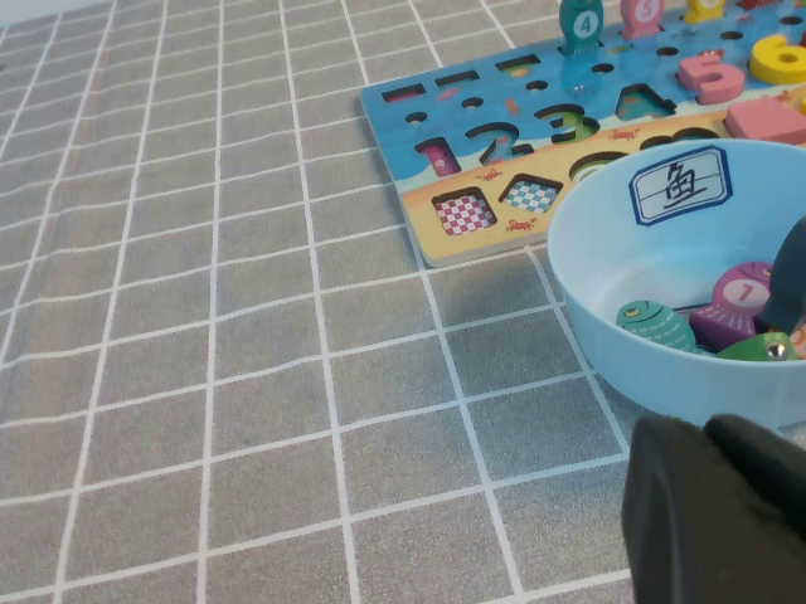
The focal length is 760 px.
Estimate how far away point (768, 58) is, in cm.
43.0
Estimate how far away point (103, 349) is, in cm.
36.4
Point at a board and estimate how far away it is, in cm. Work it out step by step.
Location: (488, 139)
Opposite edges: (393, 180), (765, 82)
Size in the image = √((765 − 393)² + (180 − 82)²) = 385 px
Real size ≈ 21.3 cm
Depth = focal length × real size / size in the image = 760 × 21.3 / 385 = 42.0 cm
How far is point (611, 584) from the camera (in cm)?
23.4
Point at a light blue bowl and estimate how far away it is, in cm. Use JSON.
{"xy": [627, 239], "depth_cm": 32.3}
